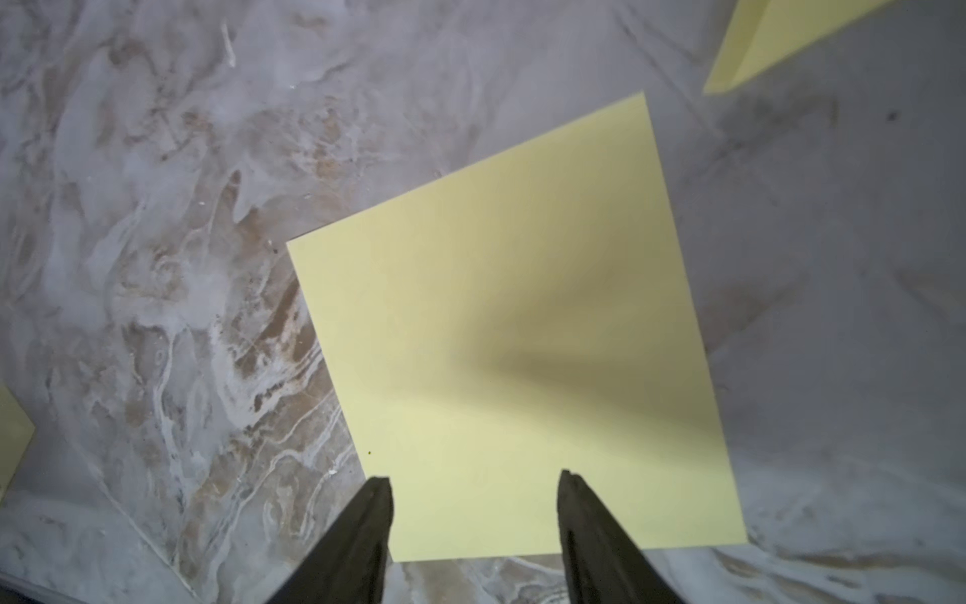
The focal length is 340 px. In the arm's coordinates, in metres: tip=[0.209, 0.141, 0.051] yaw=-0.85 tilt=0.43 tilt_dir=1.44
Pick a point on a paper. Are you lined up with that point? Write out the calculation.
Paper: at (511, 313)
Spot straight below the gripper: (508, 423)
Error right in the image: about 0.000 m
Error up in the image: about 0.041 m
Image right, in the arm's axes = (cos(yaw), sin(yaw)) = (cos(-0.85), sin(-0.85)) = (0.660, -0.751)
Image up, in the arm's axes = (-sin(yaw), cos(yaw)) = (0.751, 0.660)
Move = error right * image right + error up * image up = 0.000 * (0.660, -0.751) + 0.041 * (0.751, 0.660) = (0.031, 0.027) m
Target = tip + move = (0.209, 0.141) + (0.031, 0.027) = (0.240, 0.168) m
Distance to move = sqrt(0.031^2 + 0.027^2) = 0.041 m
Lined up (within 0.02 m)? 0.041 >= 0.02, so no
